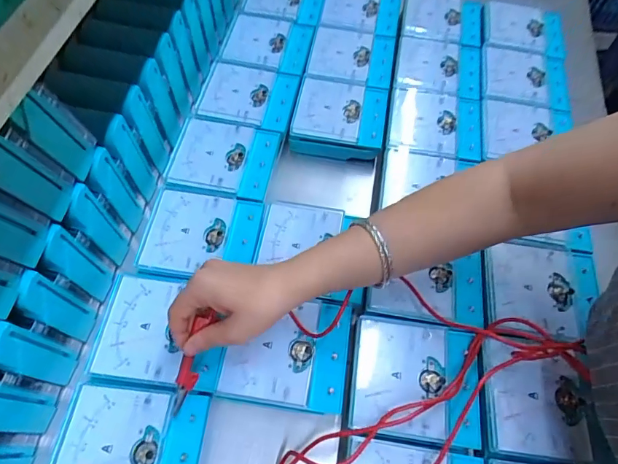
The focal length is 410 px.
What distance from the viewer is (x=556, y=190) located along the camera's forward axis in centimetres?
28.7

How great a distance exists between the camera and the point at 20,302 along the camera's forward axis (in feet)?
1.033

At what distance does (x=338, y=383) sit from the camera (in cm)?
36.6

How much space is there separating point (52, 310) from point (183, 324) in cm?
12.0

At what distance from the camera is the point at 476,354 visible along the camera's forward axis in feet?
1.208

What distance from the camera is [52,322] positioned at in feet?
1.149

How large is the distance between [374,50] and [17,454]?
0.585 metres

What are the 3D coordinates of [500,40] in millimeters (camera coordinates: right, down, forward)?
(266, -267, 569)

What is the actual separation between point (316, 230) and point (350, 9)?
1.171ft

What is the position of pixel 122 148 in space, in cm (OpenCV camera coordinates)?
(-18.8, -8.4, 41.1)

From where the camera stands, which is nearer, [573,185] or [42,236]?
[573,185]

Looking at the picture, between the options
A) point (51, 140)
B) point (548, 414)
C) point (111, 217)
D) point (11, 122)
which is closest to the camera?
point (11, 122)

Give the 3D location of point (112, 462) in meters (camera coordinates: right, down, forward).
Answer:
(-0.159, 0.185, 0.329)

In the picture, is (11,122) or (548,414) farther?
(548,414)

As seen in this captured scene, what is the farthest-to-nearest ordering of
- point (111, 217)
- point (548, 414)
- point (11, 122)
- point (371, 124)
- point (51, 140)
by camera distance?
1. point (371, 124)
2. point (111, 217)
3. point (548, 414)
4. point (51, 140)
5. point (11, 122)

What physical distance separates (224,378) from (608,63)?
1345 mm

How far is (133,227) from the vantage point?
0.456 meters

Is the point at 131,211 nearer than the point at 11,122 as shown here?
No

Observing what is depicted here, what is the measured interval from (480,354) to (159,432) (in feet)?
0.940

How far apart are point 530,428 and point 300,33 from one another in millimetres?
529

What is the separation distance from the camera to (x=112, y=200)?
1.340 feet

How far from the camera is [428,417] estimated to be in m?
0.340

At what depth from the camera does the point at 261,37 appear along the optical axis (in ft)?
1.872
